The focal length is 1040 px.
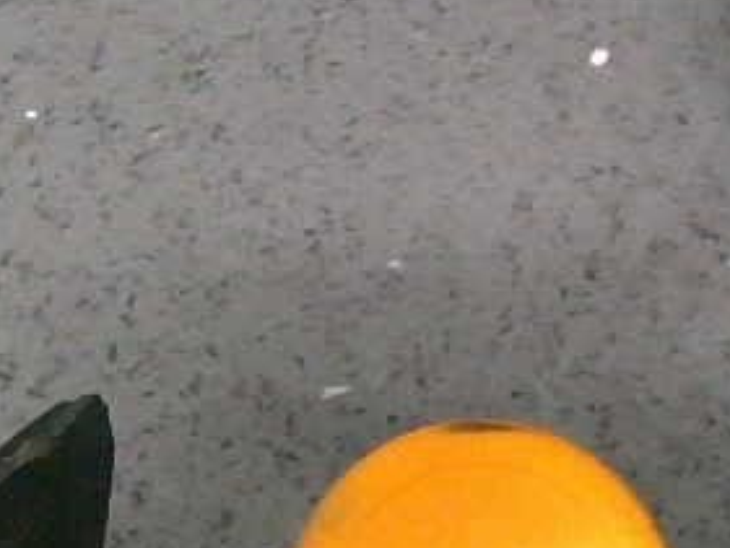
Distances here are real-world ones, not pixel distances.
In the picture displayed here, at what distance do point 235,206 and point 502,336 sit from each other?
5.4 centimetres

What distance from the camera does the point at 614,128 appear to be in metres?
0.199

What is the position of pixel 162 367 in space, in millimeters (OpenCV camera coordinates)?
(-34, 16, 181)

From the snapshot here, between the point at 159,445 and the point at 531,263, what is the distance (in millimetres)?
72

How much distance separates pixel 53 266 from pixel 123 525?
0.048 m

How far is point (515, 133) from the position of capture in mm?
199

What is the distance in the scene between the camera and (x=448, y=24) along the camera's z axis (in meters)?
0.209

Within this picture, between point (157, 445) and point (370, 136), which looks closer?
point (157, 445)

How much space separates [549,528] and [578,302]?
0.309ft

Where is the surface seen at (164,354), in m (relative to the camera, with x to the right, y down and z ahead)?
(-0.034, 0.014, 0.182)

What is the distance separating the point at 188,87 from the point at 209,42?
0.011 m

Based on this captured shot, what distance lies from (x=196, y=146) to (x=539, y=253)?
68mm

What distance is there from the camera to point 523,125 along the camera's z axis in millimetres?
199

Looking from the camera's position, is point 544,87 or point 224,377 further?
point 544,87

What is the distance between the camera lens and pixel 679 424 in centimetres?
17.6

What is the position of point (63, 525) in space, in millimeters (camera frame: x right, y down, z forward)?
(-25, 21, 91)

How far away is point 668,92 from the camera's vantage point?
0.202m

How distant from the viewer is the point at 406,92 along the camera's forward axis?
0.202 metres

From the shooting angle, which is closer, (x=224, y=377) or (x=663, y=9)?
(x=224, y=377)

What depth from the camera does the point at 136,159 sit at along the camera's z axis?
19.7cm

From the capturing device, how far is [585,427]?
17.7 centimetres
